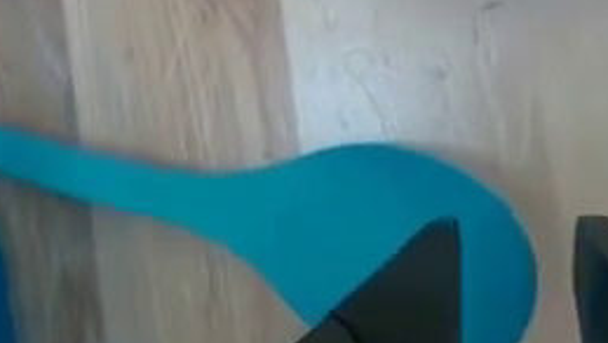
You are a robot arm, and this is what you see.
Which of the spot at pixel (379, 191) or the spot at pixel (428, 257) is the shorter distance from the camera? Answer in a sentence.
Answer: In the depth comparison of the spot at pixel (379, 191) and the spot at pixel (428, 257), the closer one is the spot at pixel (428, 257).
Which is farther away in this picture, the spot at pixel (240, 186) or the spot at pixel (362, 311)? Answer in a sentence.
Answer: Of the spot at pixel (240, 186) and the spot at pixel (362, 311), the more remote from the camera is the spot at pixel (240, 186).
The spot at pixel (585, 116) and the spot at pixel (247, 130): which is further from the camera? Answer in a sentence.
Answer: Between the spot at pixel (585, 116) and the spot at pixel (247, 130), the one lying at greater depth is the spot at pixel (247, 130).
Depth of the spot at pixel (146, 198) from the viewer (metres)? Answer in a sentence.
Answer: The spot at pixel (146, 198) sits 0.149 m from the camera.
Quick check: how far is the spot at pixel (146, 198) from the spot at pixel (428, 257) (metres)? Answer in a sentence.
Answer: In the real scene, the spot at pixel (146, 198) and the spot at pixel (428, 257) are separated by 0.073 m, point to point.
